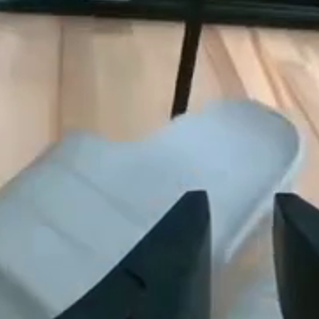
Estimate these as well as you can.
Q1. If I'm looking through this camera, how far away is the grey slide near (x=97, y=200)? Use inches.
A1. 9.6

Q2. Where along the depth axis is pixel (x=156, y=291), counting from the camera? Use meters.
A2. 0.070

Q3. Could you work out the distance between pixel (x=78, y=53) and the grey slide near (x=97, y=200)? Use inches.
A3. 12.3

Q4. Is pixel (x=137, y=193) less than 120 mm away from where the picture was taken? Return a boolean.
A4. False

